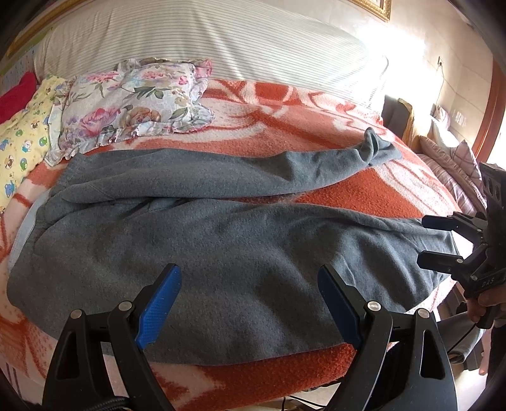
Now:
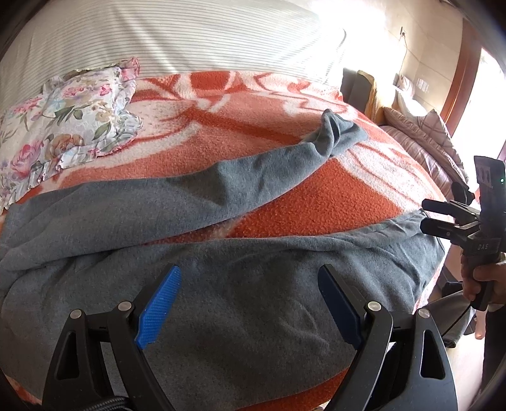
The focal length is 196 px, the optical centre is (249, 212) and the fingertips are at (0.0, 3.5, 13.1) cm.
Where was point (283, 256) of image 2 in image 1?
[332, 225]
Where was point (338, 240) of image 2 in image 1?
[375, 218]
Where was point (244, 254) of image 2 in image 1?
[305, 216]
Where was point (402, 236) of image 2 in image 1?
[424, 231]
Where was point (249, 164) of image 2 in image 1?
[310, 157]
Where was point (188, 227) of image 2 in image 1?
[261, 191]
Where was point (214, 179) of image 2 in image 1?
[283, 163]
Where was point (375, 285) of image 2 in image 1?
[401, 263]
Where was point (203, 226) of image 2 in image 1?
[273, 193]
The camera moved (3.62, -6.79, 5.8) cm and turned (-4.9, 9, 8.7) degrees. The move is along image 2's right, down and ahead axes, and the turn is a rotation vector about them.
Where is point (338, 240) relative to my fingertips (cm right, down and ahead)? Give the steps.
In image 1: (375, 218)
Lens distortion: too large to triangulate
Depth by eye ≈ 20.1 cm
Right of the camera ≈ 10.0 cm
Down from the camera ≈ 3.1 cm
Offset = (right, down, depth) − fingertips = (10.0, 3.1, 20.1) − (0.0, 3.5, 13.1) = (10.0, -0.4, 7.0) cm
Between the fingers? no
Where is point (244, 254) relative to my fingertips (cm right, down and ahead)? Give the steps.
In image 1: (305, 216)
Lens distortion: small
With the camera's turn undone = (305, 216) rotated by (4.9, -9, -8.7) degrees = (272, 193)
Shift in y = 193 − 254 = -61 px
Pixels from centre = 193 − 212 = -19 px
Depth = (focal length × move down − pixels from centre × move ahead) / shift = (196 × (-6.79) − (-19) × 5.8) / (-61) = (-1330.84 − (-110.2)) / (-61) = -1220.64 / (-61) = 20.0 cm
Right of the camera ≈ -0.4 cm
Down from the camera ≈ 4.4 cm
Offset = (right, down, depth) − fingertips = (-0.4, 4.4, 20.0) − (0.0, 3.5, 13.1) = (-0.4, 0.9, 6.9) cm
Between the fingers? no
